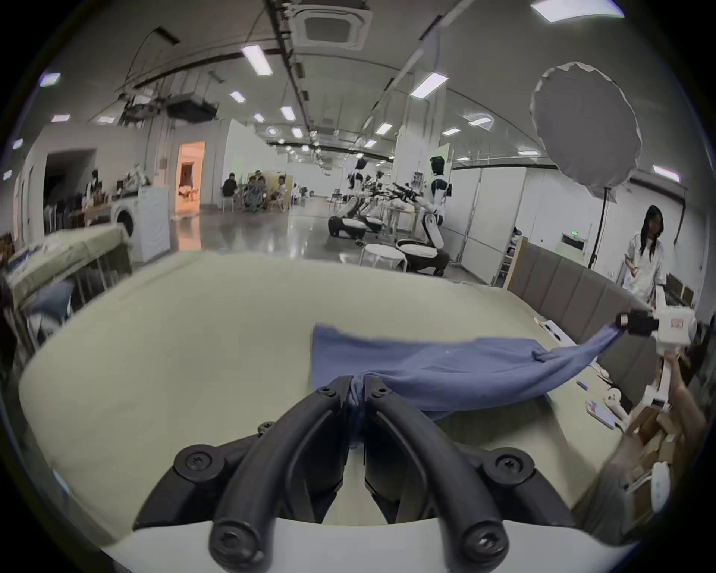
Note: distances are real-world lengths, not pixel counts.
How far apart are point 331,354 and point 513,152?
31.523 ft

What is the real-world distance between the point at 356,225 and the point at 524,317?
3.40 meters

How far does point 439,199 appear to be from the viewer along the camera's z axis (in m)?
2.29

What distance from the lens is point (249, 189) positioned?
5189 mm

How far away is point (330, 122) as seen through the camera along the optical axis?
6153 millimetres

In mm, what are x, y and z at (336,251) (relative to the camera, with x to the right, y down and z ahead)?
(-347, -567, 3264)

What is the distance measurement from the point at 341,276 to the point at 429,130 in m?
6.41

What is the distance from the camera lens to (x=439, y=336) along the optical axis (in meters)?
0.58

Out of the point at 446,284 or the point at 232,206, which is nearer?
the point at 446,284

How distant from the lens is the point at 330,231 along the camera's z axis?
3.90 m

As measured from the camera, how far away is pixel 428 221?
255.0cm

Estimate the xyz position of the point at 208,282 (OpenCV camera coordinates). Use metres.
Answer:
(-0.525, -0.017, 0.624)

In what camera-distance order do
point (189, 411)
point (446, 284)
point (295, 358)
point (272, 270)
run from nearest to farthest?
point (189, 411)
point (295, 358)
point (272, 270)
point (446, 284)

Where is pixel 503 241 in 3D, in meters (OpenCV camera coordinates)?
(1.992, -0.638, 2.432)

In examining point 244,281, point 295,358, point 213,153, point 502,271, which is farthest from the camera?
point 213,153

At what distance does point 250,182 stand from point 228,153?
5.024ft

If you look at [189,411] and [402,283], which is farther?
[402,283]

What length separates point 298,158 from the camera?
6352mm

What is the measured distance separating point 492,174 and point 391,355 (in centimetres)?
349.1

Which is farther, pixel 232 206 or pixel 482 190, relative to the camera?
pixel 232 206

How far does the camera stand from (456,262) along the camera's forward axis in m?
3.55

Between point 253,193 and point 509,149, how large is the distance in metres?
9.29

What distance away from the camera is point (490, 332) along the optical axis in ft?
2.13
